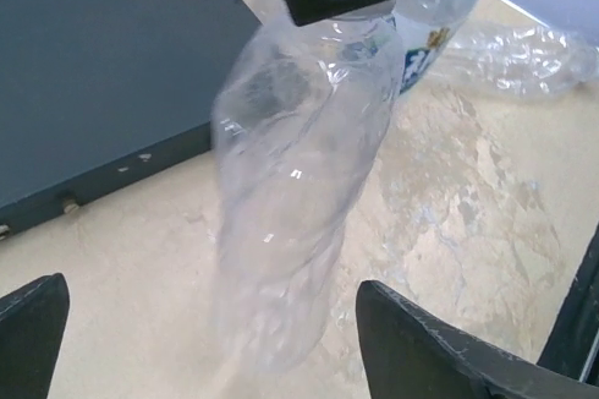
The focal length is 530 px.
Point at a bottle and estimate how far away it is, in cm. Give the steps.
Pixel: (529, 61)
Edges: (523, 97), (527, 27)
Apparent size = √((527 - 523)² + (97 - 27)²) = 70 px
True size ≈ 6.4 cm
Depth = focal length · true size / apparent size = 530 · 6.4 / 70 = 48.5 cm
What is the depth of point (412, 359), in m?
0.10
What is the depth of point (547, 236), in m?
0.43
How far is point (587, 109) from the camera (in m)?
0.51
